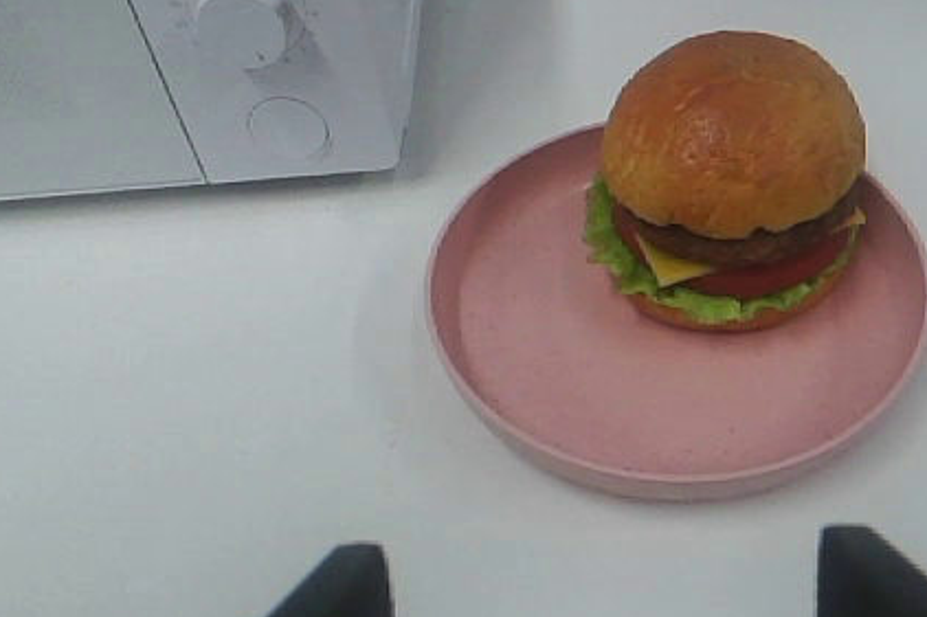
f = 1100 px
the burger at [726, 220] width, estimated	10.2 cm
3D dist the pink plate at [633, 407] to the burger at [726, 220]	8.3 cm
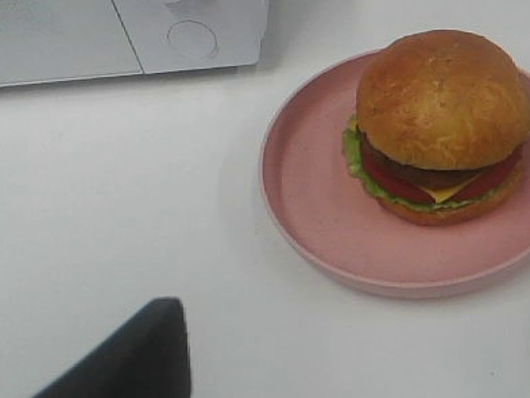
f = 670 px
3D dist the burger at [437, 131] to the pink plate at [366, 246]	9.4 cm
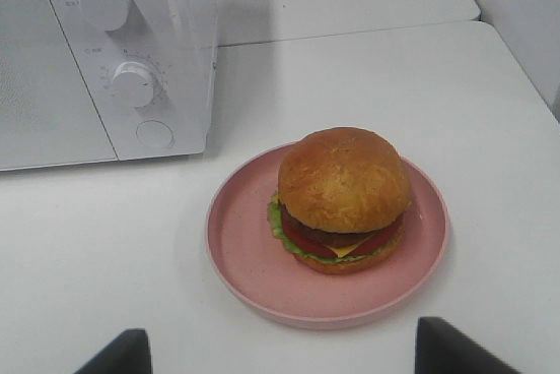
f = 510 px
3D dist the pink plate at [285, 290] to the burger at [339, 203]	9.4 cm
